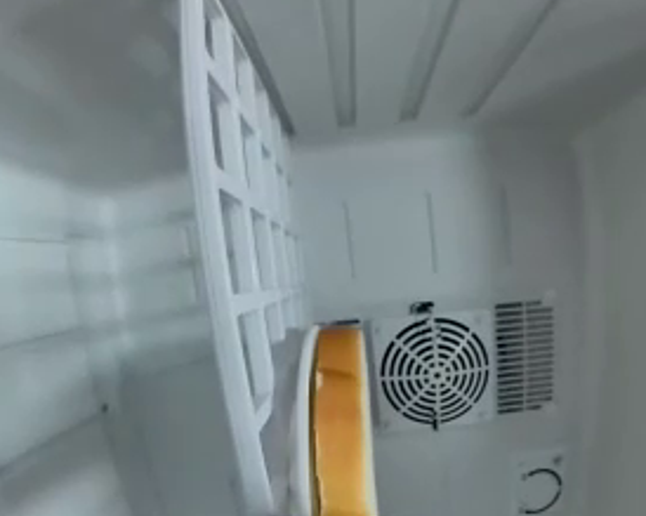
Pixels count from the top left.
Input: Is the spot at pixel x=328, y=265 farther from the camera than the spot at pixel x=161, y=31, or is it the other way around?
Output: Of the spot at pixel x=328, y=265 and the spot at pixel x=161, y=31, the camera is farther from the spot at pixel x=328, y=265.
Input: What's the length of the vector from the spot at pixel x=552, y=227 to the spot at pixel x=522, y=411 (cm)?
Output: Taking depth into account, the spot at pixel x=552, y=227 and the spot at pixel x=522, y=411 are 14.1 centimeters apart.
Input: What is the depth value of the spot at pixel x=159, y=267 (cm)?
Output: Relative to the camera, the spot at pixel x=159, y=267 sits at a depth of 26.3 centimeters.
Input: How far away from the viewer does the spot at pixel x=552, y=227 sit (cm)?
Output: The camera is separated from the spot at pixel x=552, y=227 by 24.0 centimeters.
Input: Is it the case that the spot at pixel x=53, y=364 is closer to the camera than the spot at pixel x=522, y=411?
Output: Yes
